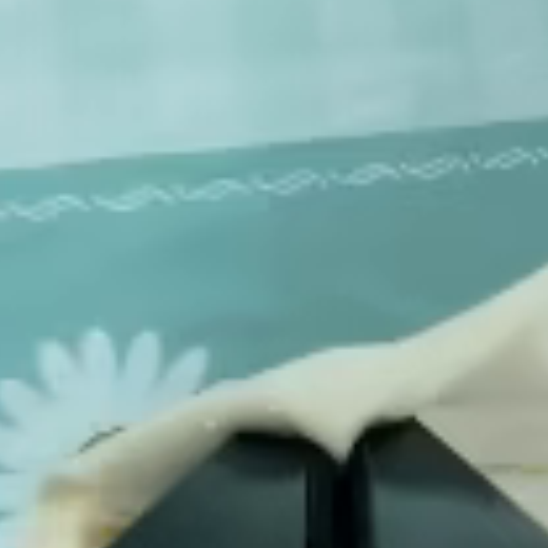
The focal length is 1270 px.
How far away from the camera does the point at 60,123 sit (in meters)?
0.530

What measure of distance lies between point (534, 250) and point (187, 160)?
6.32 inches

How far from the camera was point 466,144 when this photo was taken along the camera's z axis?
1.868 ft

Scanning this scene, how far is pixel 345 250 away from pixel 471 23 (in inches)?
5.15

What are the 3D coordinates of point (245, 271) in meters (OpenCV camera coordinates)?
(-0.012, -0.001, 0.531)

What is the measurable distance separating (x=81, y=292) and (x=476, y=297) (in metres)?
0.170

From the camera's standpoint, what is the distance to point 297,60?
562 millimetres

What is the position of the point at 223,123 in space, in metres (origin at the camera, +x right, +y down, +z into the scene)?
(-0.021, -0.065, 0.546)

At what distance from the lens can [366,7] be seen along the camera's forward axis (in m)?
0.576

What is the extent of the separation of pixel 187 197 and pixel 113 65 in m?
0.065

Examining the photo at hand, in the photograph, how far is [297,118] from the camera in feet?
1.819

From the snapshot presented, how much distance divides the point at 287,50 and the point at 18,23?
0.380 feet

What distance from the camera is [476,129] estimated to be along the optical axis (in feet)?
1.879

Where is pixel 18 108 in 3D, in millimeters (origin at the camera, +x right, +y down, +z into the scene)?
(-105, -69, 528)

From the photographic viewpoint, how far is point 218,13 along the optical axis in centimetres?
55.9

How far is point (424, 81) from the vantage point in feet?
1.879

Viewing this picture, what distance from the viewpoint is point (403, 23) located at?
57.8 centimetres

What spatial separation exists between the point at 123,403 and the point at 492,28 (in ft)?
0.807
